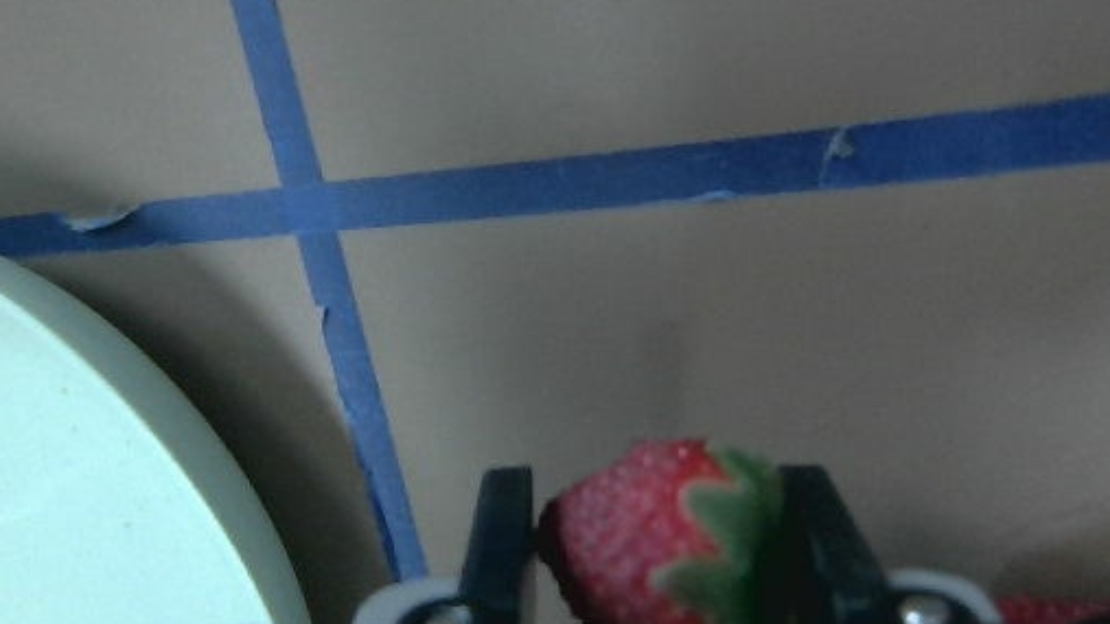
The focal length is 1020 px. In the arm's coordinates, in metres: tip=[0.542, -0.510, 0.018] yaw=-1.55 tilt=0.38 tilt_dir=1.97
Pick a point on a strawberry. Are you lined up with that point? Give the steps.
Strawberry: pixel (657, 548)
Spot straight below the gripper: (654, 529)
Gap right in the image: about 0.009 m
Gap up in the image: about 0.018 m
Image right, in the arm's axes = (cos(yaw), sin(yaw)) = (cos(-1.55), sin(-1.55)) = (0.021, -1.000)
Image up, in the arm's axes = (-sin(yaw), cos(yaw)) = (1.000, 0.021)
Move = gap right * image right + gap up * image up = 0.009 * (0.021, -1.000) + 0.018 * (1.000, 0.021) = (0.018, -0.009) m
Target = tip + move = (0.542, -0.510) + (0.018, -0.009) = (0.560, -0.519) m
Length of the move = sqrt(0.018^2 + (-0.009)^2) = 0.02012 m
Lined up (within 0.02 m)? 0.02012 >= 0.02, so no
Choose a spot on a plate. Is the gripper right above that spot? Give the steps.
Plate: pixel (75, 533)
Spot straight below the gripper: (654, 529)
Gap right in the image: about -0.145 m
Gap up in the image: about -0.042 m
Image right, in the arm's axes = (cos(yaw), sin(yaw)) = (cos(-1.55), sin(-1.55)) = (0.021, -1.000)
Image up, in the arm's axes = (-sin(yaw), cos(yaw)) = (1.000, 0.021)
Move = gap right * image right + gap up * image up = -0.145 * (0.021, -1.000) + (-0.042) * (1.000, 0.021) = (-0.045, 0.144) m
Target = tip + move = (0.542, -0.510) + (-0.045, 0.144) = (0.497, -0.366) m
Length of the move = sqrt((-0.045)^2 + 0.144^2) = 0.151 m
Lined up (within 0.02 m)? 0.151 >= 0.02, so no
